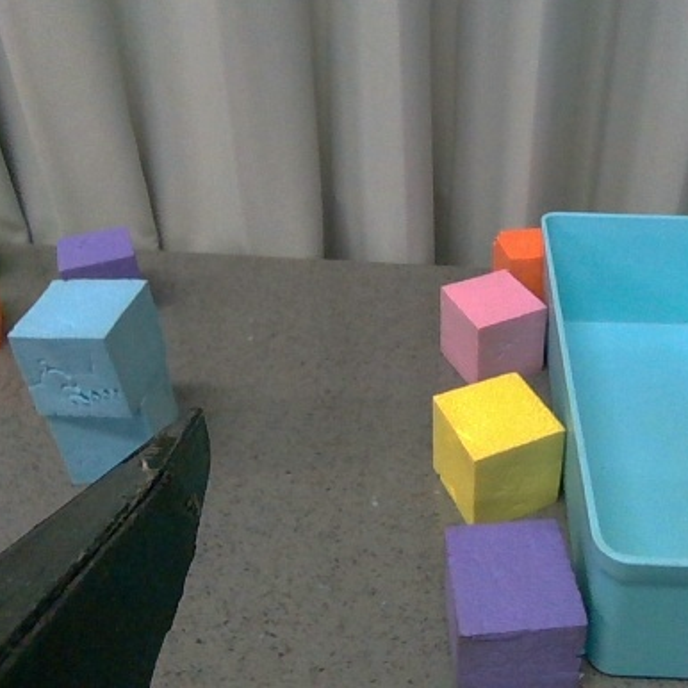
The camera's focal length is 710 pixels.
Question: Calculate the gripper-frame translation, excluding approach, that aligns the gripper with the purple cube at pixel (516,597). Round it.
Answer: right: 3 centimetres and down: 22 centimetres

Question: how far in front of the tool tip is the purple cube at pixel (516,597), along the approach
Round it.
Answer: roughly 13 centimetres

